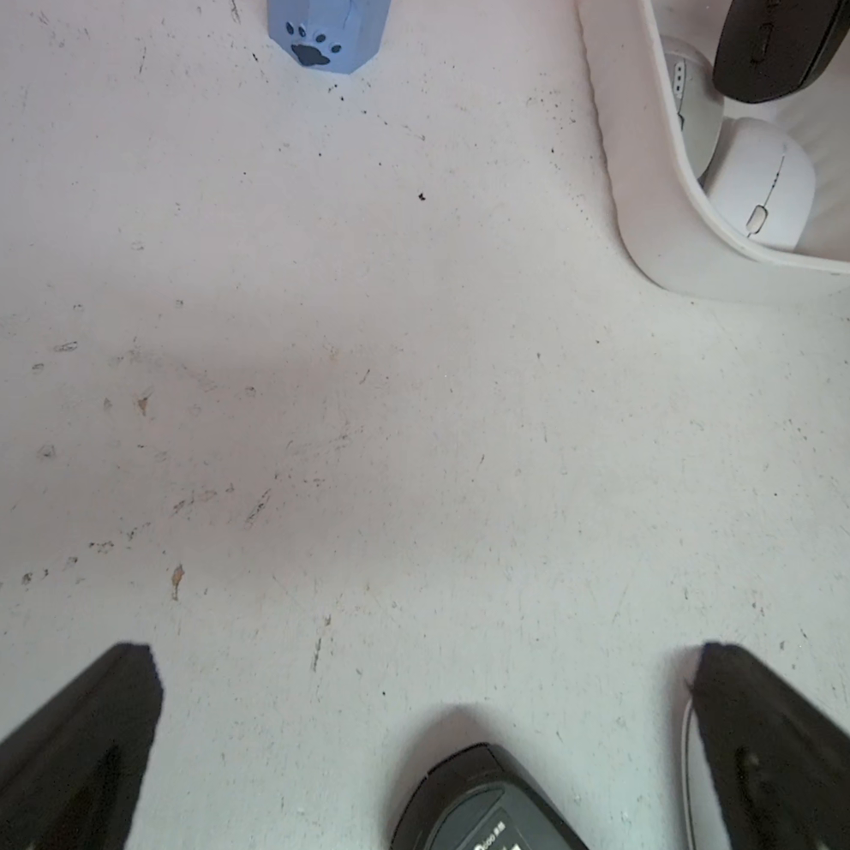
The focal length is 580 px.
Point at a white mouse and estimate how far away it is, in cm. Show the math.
Location: (759, 177)
Opposite edges: (710, 163), (813, 200)
Size in pixels = sqrt((813 - 710)^2 + (200 - 163)^2) = 109 px
Actual size ≈ 6.1 cm
Distance from the camera = focal length * actual size / size in pixels = 580 * 6.1 / 109 = 32.5 cm
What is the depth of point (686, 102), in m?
0.32
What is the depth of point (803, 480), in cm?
30.4
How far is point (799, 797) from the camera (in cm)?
7.2
